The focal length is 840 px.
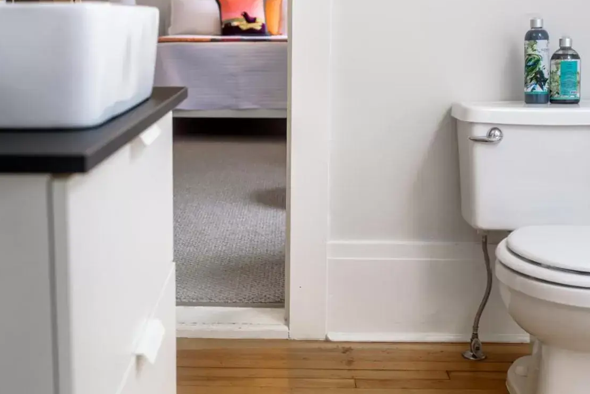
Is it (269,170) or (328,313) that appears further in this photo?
(269,170)

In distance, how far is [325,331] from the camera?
8.31ft

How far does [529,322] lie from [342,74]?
2.91ft

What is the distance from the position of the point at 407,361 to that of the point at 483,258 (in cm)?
39

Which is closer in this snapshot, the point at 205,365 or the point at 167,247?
the point at 167,247

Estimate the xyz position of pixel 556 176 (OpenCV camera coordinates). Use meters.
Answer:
(0.68, -0.05, 2.27)

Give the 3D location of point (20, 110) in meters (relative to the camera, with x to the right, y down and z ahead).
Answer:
(-0.34, -0.11, 1.03)

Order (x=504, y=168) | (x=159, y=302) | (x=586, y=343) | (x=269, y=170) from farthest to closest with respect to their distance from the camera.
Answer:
(x=269, y=170)
(x=504, y=168)
(x=586, y=343)
(x=159, y=302)

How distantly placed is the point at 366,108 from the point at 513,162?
452mm

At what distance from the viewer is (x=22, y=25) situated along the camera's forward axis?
1.00 metres

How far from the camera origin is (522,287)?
6.38ft

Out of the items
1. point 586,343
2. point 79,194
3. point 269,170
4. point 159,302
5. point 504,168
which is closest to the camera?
point 79,194

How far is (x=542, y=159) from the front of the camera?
2258 millimetres

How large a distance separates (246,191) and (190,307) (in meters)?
1.72

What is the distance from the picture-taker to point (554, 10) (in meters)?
2.43

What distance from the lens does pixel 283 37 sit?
6608mm

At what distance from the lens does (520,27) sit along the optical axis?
244 cm

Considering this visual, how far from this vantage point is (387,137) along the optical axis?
248cm

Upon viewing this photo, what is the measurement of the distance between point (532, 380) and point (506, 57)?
914 mm

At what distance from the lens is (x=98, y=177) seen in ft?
3.35

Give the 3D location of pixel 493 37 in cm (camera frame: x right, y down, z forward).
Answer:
(57, -46, 244)

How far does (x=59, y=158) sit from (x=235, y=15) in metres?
6.42
